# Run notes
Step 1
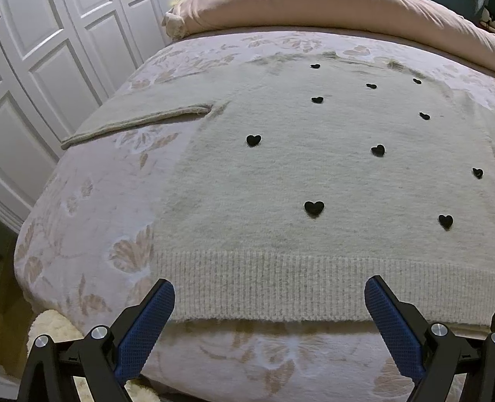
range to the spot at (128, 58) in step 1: 115 centimeters
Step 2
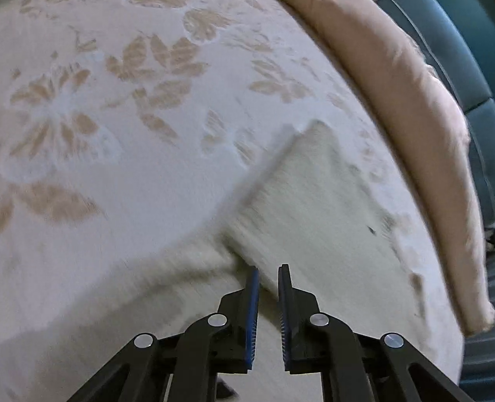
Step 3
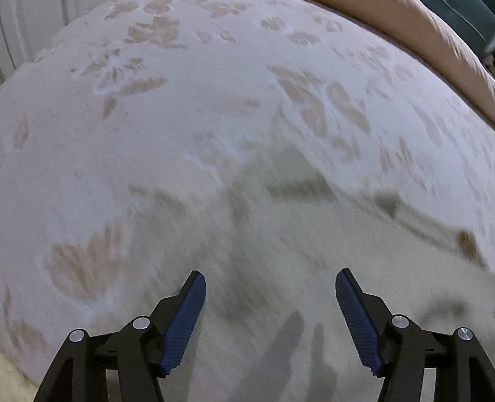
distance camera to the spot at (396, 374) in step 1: 14 centimeters
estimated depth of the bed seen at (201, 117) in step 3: 22 centimeters
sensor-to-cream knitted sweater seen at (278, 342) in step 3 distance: 15 centimeters
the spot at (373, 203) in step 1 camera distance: 24 centimeters
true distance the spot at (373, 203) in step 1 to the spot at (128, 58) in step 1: 155 centimeters
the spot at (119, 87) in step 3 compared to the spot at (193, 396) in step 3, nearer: the spot at (193, 396) in step 3
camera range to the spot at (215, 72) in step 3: 25 centimeters
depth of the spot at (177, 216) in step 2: 16 centimeters
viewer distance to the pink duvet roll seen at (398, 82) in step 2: 44 centimeters
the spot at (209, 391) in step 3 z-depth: 12 centimeters
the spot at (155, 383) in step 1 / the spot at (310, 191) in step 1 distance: 28 centimeters
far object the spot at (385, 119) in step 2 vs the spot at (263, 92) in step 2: the spot at (385, 119) in step 2
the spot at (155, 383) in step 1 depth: 18 centimeters
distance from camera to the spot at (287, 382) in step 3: 13 centimeters
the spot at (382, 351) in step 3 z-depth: 6 centimeters
